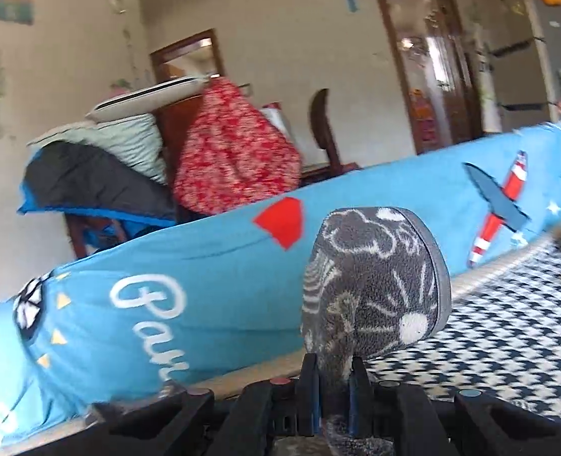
**How far off is point x=135, y=84 from point x=257, y=320? Measure in centimeters.**
260.2 cm

**Can you tell if point x=356, y=269 is closer to the camera than point x=93, y=39? Answer yes or no.**
yes

**If I'm looking through this camera, how far away is point x=257, y=320? Measure in centimeters.**
40.3 cm

**From where this photo was taken, how far away is point x=76, y=283? Measure in centimeters.**
39.1 cm

**For point x=211, y=134 and point x=131, y=66, whose distance to the camera is larger?**
point x=131, y=66

**distance from camera to point x=135, y=84? Measure in centimeters.**
247.8 cm

